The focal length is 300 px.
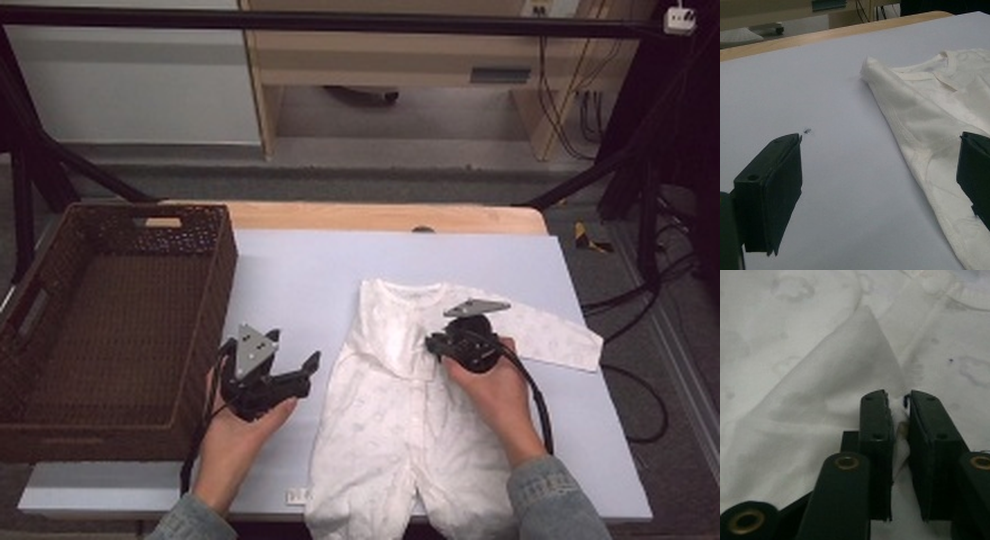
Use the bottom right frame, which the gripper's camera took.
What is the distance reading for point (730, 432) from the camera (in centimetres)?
9.5

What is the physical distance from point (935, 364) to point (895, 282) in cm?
5.1

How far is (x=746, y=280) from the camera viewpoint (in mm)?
116

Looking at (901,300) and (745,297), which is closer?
(745,297)

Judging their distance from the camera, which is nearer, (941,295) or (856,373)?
(856,373)

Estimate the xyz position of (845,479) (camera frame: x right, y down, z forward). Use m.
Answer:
(-0.002, 0.016, 0.063)

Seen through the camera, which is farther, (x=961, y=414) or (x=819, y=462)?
(x=961, y=414)

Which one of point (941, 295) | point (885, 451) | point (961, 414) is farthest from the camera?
point (941, 295)

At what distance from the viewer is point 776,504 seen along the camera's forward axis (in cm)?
8.3

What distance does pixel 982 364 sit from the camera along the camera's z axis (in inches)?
4.66

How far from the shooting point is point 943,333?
12.7 centimetres

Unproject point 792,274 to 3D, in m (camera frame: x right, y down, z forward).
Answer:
(-0.028, -0.058, 0.131)

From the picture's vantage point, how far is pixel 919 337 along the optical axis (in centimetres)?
12.6

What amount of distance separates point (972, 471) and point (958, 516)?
0.01 m

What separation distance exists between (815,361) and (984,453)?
0.05 metres

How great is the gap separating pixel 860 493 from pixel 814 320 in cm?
8.3

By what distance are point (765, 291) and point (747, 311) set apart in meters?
0.01

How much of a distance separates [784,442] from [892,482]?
3.2 centimetres

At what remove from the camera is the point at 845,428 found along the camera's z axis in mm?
85

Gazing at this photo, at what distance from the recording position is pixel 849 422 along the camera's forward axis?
0.09m

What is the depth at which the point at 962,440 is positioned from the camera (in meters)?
0.07

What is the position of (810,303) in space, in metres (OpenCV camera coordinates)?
(-0.019, -0.044, 0.127)

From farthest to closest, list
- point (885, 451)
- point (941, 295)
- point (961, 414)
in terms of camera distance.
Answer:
1. point (941, 295)
2. point (961, 414)
3. point (885, 451)
